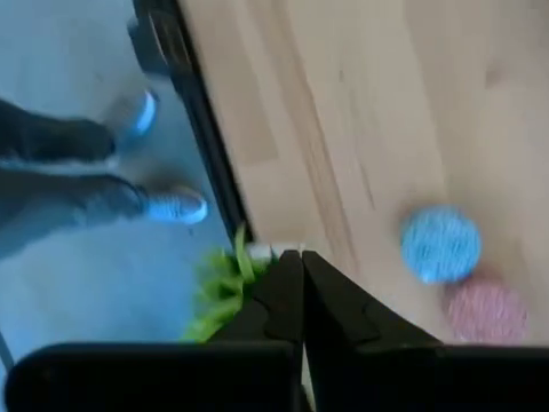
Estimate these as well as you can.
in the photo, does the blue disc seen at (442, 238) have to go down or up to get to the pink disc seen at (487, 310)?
down
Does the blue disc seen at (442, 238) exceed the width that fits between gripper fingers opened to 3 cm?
yes
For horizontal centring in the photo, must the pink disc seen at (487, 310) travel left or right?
left
